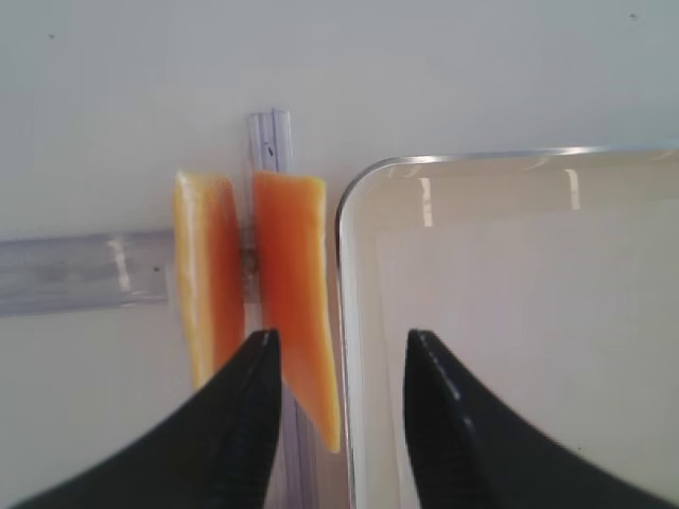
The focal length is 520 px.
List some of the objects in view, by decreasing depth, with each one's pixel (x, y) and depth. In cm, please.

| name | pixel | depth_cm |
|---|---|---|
| beige tray | [553, 276] | 25.7 |
| clear plastic squeegee | [54, 275] | 23.9 |
| clear plastic squeegee | [270, 133] | 23.5 |
| orange foam wedge | [290, 211] | 16.5 |
| orange foam wedge | [207, 244] | 15.2 |

